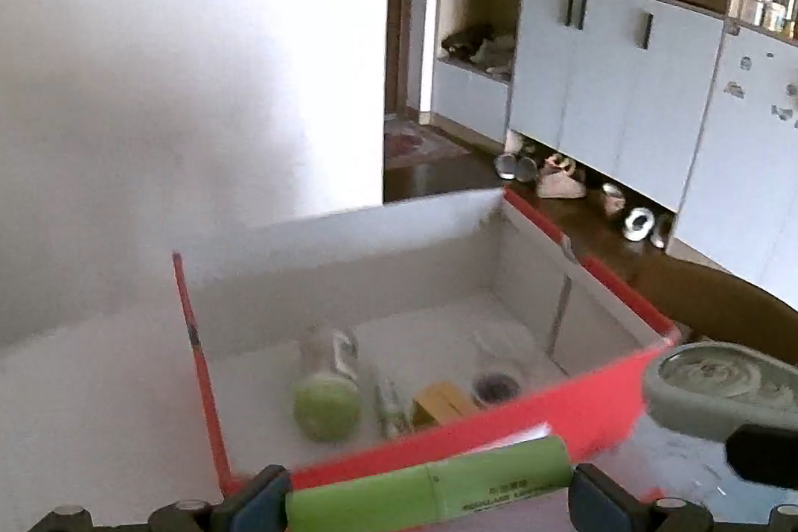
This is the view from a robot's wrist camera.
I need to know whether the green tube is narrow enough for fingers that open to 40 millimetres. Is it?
Yes.

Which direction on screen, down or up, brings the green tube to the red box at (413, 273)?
Up.

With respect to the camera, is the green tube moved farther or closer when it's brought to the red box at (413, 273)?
Farther.

